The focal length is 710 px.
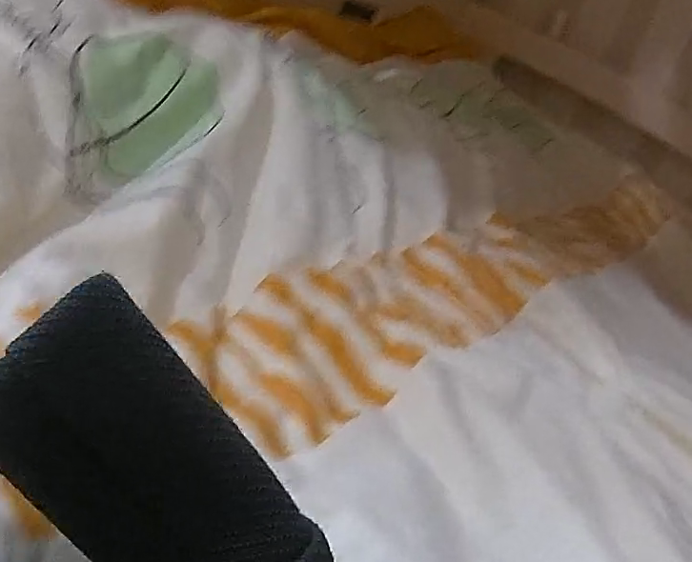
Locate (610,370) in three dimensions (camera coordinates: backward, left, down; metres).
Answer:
(-0.530, -0.209, 0.062)

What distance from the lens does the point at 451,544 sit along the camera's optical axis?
0.926 ft

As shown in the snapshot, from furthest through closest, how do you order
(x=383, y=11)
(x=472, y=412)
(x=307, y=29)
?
1. (x=383, y=11)
2. (x=307, y=29)
3. (x=472, y=412)

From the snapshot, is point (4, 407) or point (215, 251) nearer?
point (4, 407)

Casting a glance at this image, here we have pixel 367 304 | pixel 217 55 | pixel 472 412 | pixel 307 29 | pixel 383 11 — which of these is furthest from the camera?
pixel 383 11

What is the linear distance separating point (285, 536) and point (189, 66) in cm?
44.0

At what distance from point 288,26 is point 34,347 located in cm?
78.5

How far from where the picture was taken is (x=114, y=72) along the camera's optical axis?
41.2 cm

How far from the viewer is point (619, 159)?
1.086 m

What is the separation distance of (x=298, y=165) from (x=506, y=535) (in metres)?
0.298

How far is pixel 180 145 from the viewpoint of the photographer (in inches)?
16.80

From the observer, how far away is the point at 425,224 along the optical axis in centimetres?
59.2

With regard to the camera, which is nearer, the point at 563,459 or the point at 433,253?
the point at 563,459

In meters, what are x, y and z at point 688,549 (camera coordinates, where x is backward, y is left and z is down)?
(-0.360, -0.206, 0.145)

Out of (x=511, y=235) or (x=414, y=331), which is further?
(x=511, y=235)

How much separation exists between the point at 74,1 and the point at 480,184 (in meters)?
0.430

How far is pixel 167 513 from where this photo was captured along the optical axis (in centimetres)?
8.3

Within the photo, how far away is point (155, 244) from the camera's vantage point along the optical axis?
0.355m

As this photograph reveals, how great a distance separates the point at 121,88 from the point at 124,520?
378mm

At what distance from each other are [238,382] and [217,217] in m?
0.124

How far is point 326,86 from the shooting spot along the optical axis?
2.060ft

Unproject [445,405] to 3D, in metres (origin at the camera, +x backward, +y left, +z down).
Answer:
(-0.365, -0.052, 0.063)

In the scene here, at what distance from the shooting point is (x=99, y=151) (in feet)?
1.225
